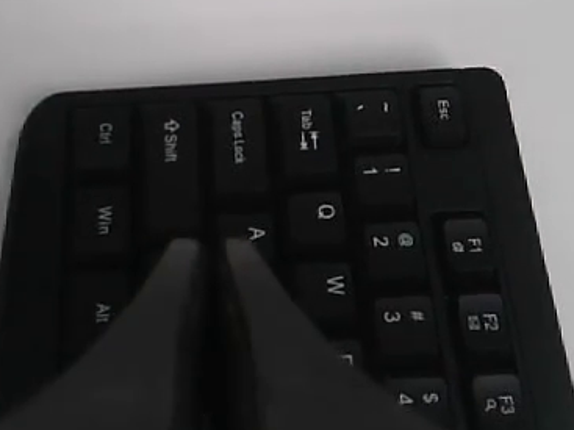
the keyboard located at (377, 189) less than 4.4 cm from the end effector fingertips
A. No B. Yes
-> A.
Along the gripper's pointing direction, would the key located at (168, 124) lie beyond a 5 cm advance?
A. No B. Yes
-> B.
